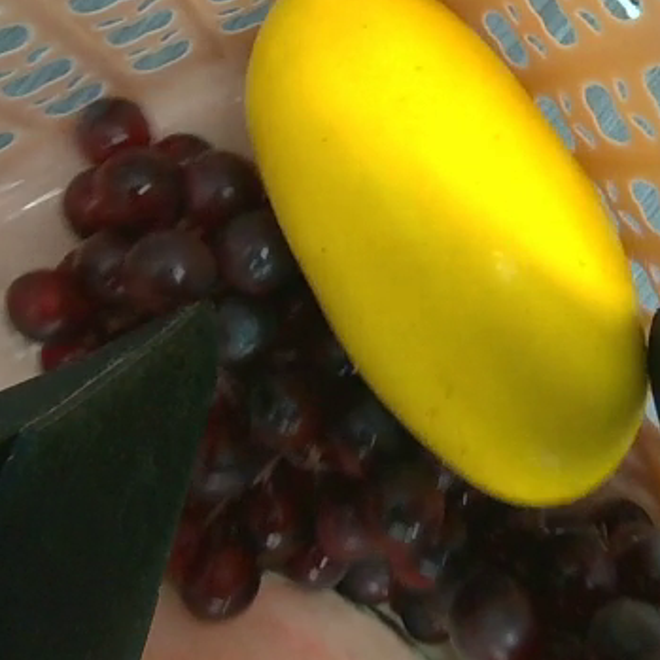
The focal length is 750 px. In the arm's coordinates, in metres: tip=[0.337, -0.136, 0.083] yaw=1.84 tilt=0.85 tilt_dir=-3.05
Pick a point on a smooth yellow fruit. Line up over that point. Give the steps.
Smooth yellow fruit: pixel (456, 244)
Where the gripper would land: (429, 322)
Error right in the picture ≈ 0.000 m
Error up in the picture ≈ 0.016 m
Picture right, in the arm's axes = (cos(yaw), sin(yaw)) = (cos(1.84), sin(1.84)) = (-0.266, 0.964)
Picture up, in the arm's axes = (-sin(yaw), cos(yaw)) = (-0.964, -0.266)
Move = error right × picture right + error up × picture up = 0.000 × (-0.266, 0.964) + 0.016 × (-0.964, -0.266) = (-0.015, -0.004) m
Goal = tip + move = (0.337, -0.136) + (-0.015, -0.004) = (0.322, -0.140) m
Distance to move = √((-0.015)² + (-0.004)²) = 0.016 m
Lined up before the move (within 0.02 m)? 0.016 < 0.02, so yes
